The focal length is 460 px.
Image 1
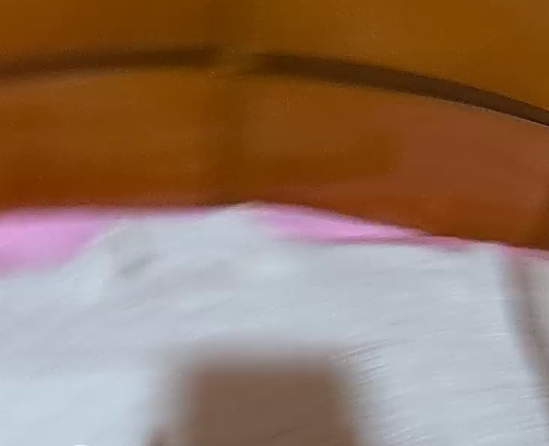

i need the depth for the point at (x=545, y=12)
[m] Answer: 0.341 m
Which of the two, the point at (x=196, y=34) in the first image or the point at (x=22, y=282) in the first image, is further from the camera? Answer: the point at (x=196, y=34) in the first image
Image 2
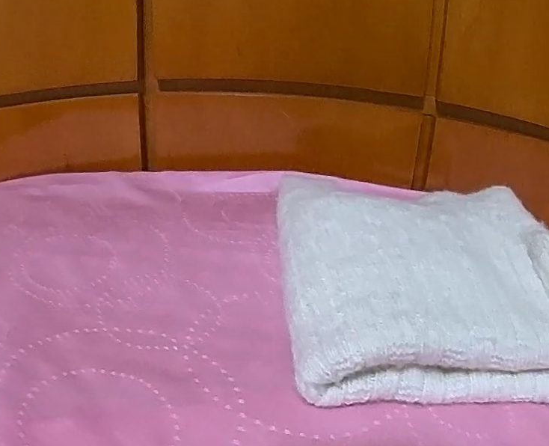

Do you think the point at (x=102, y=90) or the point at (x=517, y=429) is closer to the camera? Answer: the point at (x=517, y=429)
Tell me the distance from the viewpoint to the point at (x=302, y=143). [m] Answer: 0.609 m
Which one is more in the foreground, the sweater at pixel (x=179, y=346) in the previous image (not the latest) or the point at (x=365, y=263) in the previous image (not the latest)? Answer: the sweater at pixel (x=179, y=346) in the previous image (not the latest)
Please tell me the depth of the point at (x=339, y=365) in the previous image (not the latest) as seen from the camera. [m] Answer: 0.218 m
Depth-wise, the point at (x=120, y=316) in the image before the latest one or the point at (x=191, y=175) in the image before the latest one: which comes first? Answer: the point at (x=120, y=316) in the image before the latest one
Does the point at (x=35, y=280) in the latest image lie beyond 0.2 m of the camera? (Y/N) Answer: Y
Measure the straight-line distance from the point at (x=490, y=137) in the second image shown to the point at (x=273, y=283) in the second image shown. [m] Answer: 0.409 m
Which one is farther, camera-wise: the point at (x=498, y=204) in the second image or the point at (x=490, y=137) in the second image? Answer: the point at (x=490, y=137) in the second image
